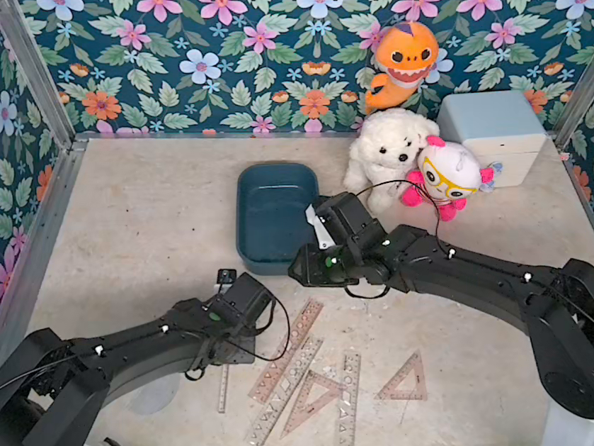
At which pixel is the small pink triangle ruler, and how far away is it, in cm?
(408, 383), 87.3 cm
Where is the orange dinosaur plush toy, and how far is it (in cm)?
(408, 52), 98.3 cm
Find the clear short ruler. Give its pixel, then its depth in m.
(350, 379), 0.873 m
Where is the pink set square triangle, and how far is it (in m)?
(318, 391), 0.861 m
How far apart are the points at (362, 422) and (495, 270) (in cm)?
41.0
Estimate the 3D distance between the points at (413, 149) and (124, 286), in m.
0.606
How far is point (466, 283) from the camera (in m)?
0.576
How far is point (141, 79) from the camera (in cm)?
114.5
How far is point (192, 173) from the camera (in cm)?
116.3
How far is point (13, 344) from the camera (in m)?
0.931
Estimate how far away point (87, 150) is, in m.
1.211
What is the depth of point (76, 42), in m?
1.077
